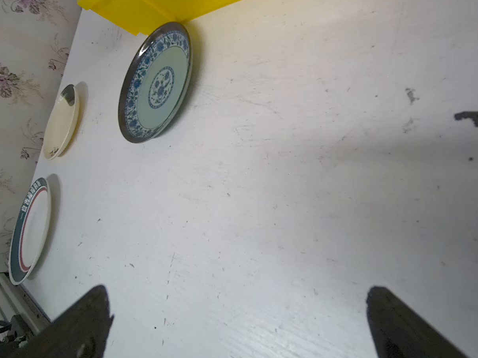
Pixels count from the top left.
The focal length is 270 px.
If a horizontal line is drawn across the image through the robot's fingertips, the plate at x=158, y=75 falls above it.
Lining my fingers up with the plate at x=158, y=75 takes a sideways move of 99 mm left.
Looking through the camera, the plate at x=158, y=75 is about 356 mm away.
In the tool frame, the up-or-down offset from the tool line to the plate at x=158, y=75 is 9 mm up.
